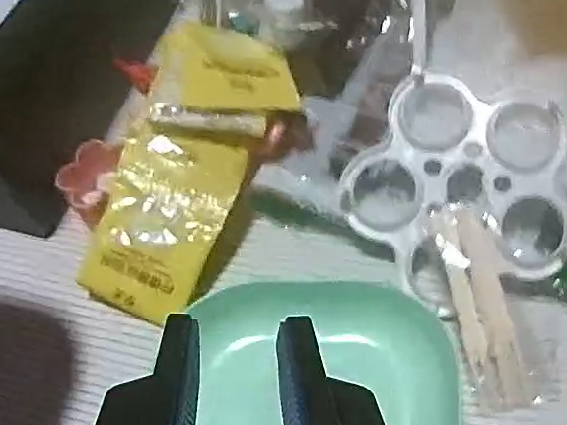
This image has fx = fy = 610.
Input: how wide the yellow packet at x=175, y=188 is? Use millimeters. Tell me briefly.
Output: The physical width of the yellow packet at x=175, y=188 comes out to 57 mm.
Input: Let me know the depth of the green plate. Use millimeters. Tell me briefly.
Output: From the viewpoint of this photo, the green plate is 261 mm away.
Input: Give the true size of the yellow packet at x=175, y=188 along its longest axis. Use millimeters. Tell me briefly.
Output: At its longest, the yellow packet at x=175, y=188 measures roughly 91 mm.
